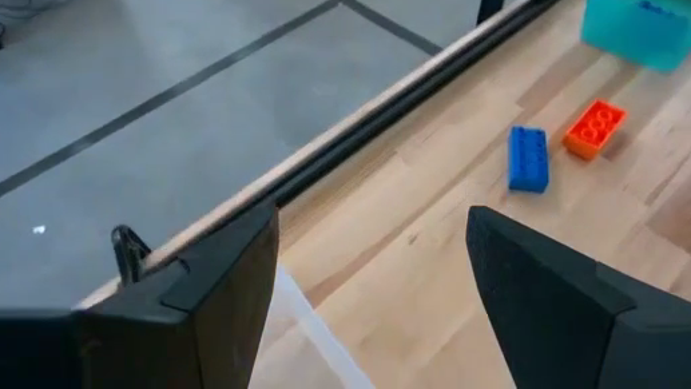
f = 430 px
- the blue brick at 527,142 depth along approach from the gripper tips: 29.3 cm
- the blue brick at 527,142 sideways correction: right 16.6 cm
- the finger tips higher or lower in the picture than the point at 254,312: higher
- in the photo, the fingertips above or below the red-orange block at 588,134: below
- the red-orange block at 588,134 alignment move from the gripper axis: right 22.6 cm, then down 6.9 cm
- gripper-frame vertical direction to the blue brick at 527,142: down
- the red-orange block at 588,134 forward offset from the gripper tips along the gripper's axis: 29.8 cm
